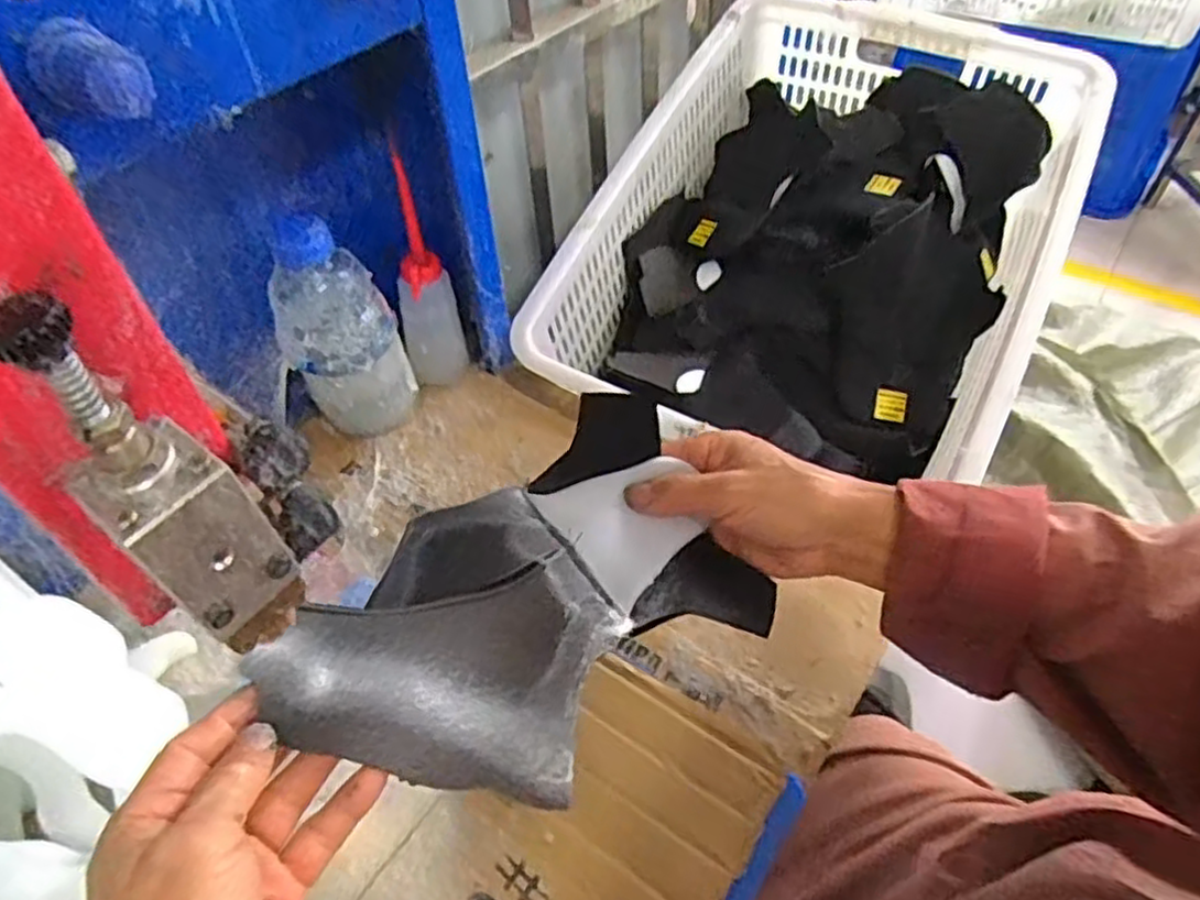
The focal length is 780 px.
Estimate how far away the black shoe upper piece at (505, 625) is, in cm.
40.2
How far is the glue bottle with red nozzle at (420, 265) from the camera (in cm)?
63.9
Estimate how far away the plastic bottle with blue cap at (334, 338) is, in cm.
61.5
